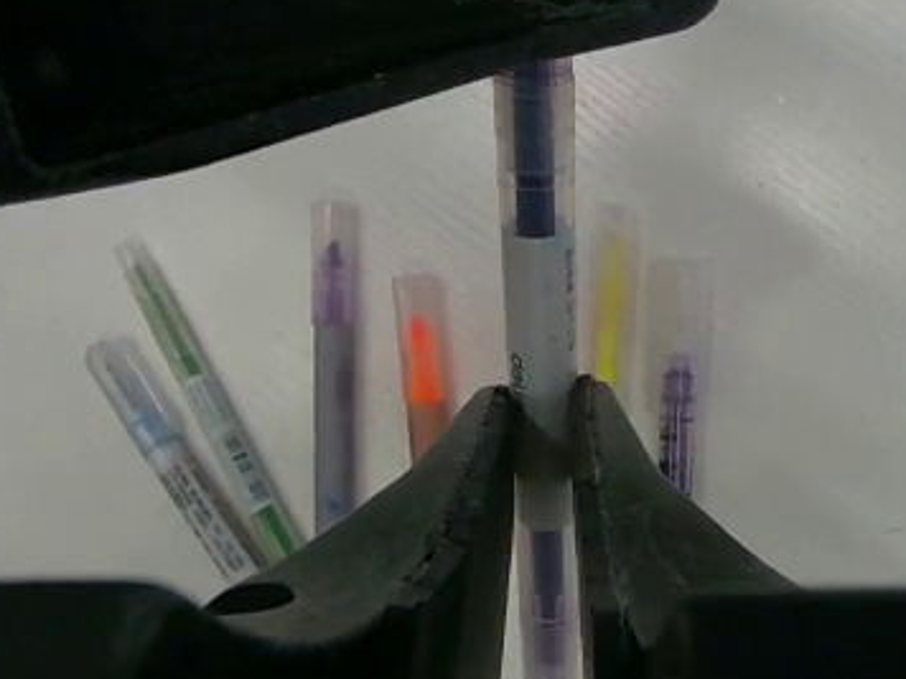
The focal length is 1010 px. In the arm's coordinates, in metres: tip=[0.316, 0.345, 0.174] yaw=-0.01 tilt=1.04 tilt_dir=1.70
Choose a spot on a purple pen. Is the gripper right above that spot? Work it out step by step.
Purple pen: pixel (334, 219)
Spot straight below the gripper: (544, 407)
Gap right in the image ≈ -0.108 m
Gap up in the image ≈ 0.062 m
Image right, in the arm's axes = (cos(yaw), sin(yaw)) = (cos(-0.01), sin(-0.01)) = (1.000, -0.010)
Image up, in the arm's axes = (-sin(yaw), cos(yaw)) = (0.010, 1.000)
Move = gap right · image right + gap up · image up = -0.108 · (1.000, -0.010) + 0.062 · (0.010, 1.000) = (-0.107, 0.063) m
New position = tip + move = (0.316, 0.345) + (-0.107, 0.063) = (0.209, 0.408) m
Distance to move = √((-0.107)² + 0.063²) = 0.124 m
Lined up (within 0.02 m)? 0.124 ≥ 0.02, so no
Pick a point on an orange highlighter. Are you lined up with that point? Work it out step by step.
Orange highlighter: pixel (418, 293)
Spot straight below the gripper: (544, 407)
Gap right in the image ≈ -0.078 m
Gap up in the image ≈ 0.038 m
Image right, in the arm's axes = (cos(yaw), sin(yaw)) = (cos(-0.01), sin(-0.01)) = (1.000, -0.010)
Image up, in the arm's axes = (-sin(yaw), cos(yaw)) = (0.010, 1.000)
Move = gap right · image right + gap up · image up = -0.078 · (1.000, -0.010) + 0.038 · (0.010, 1.000) = (-0.078, 0.039) m
New position = tip + move = (0.316, 0.345) + (-0.078, 0.039) = (0.238, 0.384) m
Distance to move = √((-0.078)² + 0.039²) = 0.087 m
Lined up (within 0.02 m)? 0.087 ≥ 0.02, so no
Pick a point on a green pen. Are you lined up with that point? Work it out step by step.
Green pen: pixel (227, 436)
Spot straight below the gripper: (544, 407)
Gap right in the image ≈ -0.144 m
Gap up in the image ≈ -0.004 m
Image right, in the arm's axes = (cos(yaw), sin(yaw)) = (cos(-0.01), sin(-0.01)) = (1.000, -0.010)
Image up, in the arm's axes = (-sin(yaw), cos(yaw)) = (0.010, 1.000)
Move = gap right · image right + gap up · image up = -0.144 · (1.000, -0.010) + (-0.004) · (0.010, 1.000) = (-0.144, -0.003) m
New position = tip + move = (0.316, 0.345) + (-0.144, -0.003) = (0.172, 0.342) m
Distance to move = √((-0.144)² + (-0.003)²) = 0.144 m
Lined up (within 0.02 m)? 0.144 ≥ 0.02, so no
